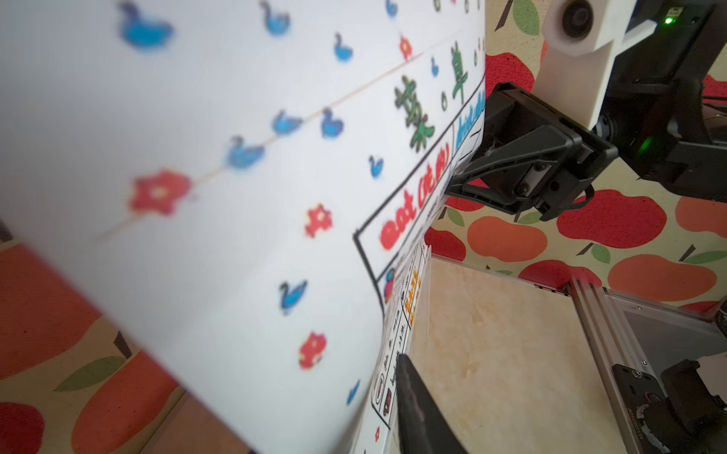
fingertips to the hand-drawn table menu at x=236, y=147 under 0.04 meters? Yes or no?
no

